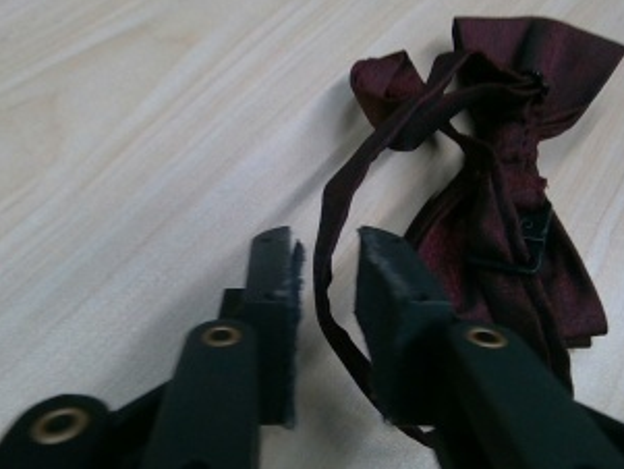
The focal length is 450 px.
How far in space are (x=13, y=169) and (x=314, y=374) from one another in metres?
0.11

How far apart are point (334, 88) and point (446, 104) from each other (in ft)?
0.18

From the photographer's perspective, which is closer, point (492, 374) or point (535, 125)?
point (492, 374)

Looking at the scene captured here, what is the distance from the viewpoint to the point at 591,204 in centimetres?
16.0

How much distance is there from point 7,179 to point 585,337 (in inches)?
6.95

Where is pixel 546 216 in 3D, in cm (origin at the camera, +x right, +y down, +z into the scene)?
(6.4, -0.5, 12.7)

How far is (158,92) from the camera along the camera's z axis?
0.507ft

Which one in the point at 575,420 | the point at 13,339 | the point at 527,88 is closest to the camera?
the point at 575,420

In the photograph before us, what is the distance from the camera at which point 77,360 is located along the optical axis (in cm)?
11.4

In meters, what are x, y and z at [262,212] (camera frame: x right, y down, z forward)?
(-0.016, -0.007, 0.141)

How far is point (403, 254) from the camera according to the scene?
90 mm

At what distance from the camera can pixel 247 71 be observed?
6.46 inches

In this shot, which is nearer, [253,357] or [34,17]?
[253,357]

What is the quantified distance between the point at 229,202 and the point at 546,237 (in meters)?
0.09

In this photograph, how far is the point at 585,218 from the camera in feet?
0.52

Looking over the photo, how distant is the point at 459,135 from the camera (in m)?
0.14

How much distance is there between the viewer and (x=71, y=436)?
0.174 ft
